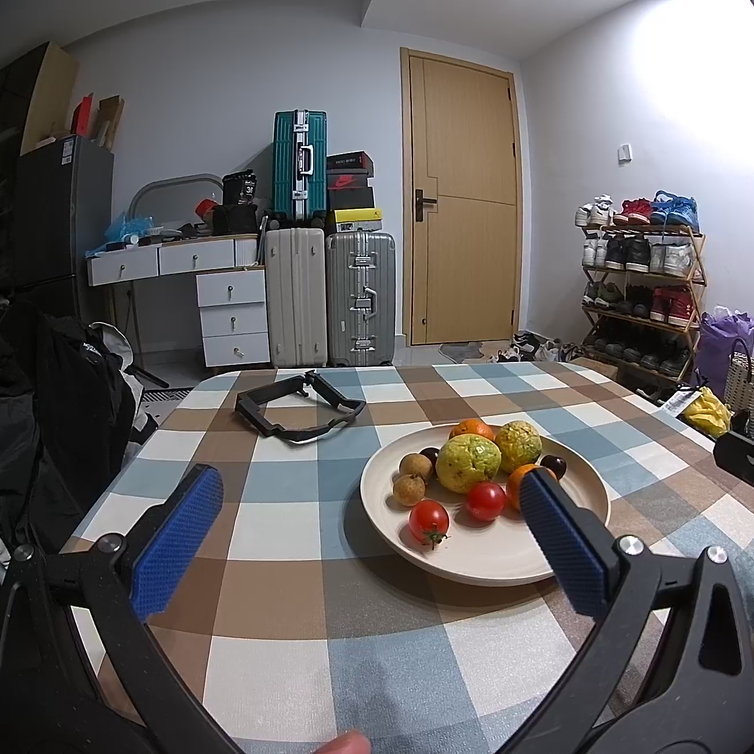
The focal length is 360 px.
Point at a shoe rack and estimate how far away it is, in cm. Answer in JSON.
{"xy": [658, 234], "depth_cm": 112.7}
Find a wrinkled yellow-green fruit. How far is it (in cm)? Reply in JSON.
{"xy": [468, 459], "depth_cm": 25.6}
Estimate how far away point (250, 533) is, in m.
0.231
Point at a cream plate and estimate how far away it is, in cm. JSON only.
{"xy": [500, 553], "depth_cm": 20.8}
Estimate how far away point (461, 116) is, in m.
2.061
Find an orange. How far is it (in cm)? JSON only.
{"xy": [474, 422], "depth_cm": 31.7}
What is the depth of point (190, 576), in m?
0.183
